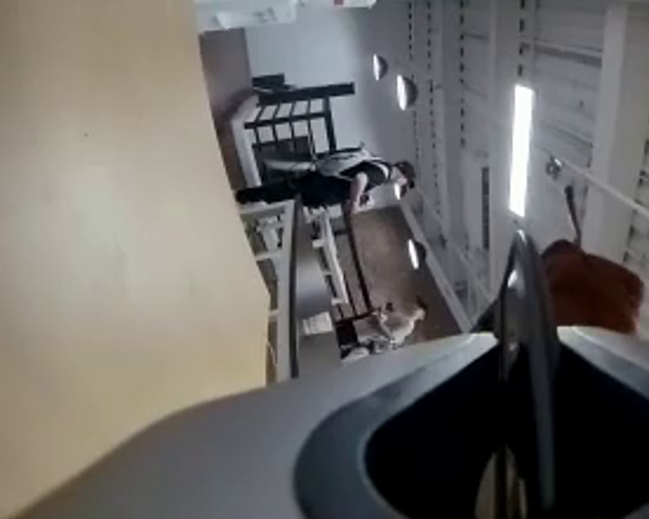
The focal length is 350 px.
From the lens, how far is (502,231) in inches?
154.45

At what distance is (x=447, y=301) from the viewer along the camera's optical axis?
4646 mm

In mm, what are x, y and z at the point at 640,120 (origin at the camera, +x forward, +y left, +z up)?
(1456, -1907, 806)

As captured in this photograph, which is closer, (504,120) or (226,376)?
(226,376)

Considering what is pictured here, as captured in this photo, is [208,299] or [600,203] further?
[600,203]

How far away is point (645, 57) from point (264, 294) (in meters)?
2.281

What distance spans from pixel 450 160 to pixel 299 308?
383.9 centimetres

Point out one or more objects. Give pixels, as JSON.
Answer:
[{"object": "calculator", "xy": [530, 351]}]

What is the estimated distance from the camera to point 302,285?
1.532m

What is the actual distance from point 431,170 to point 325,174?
2.581 meters

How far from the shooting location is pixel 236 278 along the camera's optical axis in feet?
2.712

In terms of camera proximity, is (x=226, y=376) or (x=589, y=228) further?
(x=589, y=228)

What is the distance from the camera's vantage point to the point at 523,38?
2611mm

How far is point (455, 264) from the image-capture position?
4.695 m

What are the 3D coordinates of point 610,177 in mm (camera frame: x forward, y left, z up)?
(1738, -1814, 465)

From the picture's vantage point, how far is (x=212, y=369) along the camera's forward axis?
2.011 ft

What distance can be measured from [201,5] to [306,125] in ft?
6.547

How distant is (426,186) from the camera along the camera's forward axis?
493.2 cm
